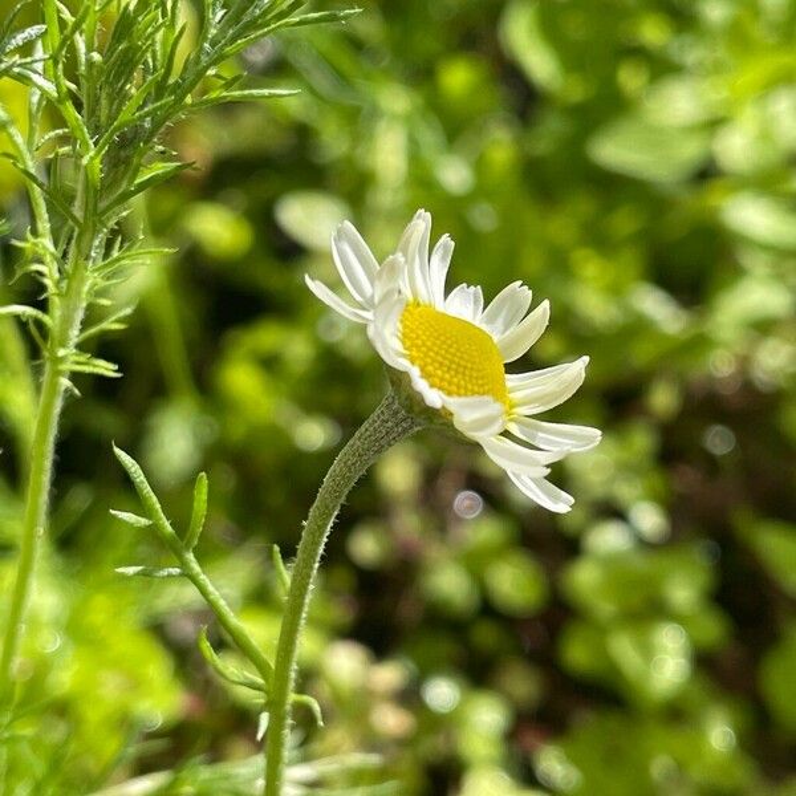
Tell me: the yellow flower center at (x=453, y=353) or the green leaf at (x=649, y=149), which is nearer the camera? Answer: The yellow flower center
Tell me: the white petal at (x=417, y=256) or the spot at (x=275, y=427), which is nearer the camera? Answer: The white petal at (x=417, y=256)
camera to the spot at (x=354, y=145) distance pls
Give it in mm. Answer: 293 millimeters
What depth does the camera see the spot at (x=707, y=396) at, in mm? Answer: 304 millimeters
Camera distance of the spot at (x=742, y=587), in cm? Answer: 29.4 centimeters
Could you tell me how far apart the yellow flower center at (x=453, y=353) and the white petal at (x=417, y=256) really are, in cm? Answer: 0.8 centimeters
